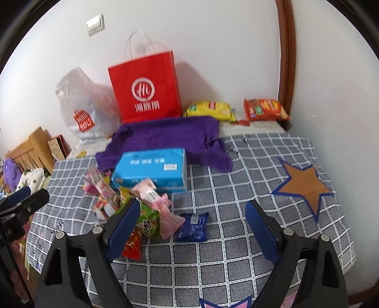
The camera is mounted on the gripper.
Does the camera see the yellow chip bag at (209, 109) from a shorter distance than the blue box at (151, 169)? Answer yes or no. No
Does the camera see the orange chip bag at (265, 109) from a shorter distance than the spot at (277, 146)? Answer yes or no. No
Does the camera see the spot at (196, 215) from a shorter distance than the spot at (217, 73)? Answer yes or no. Yes
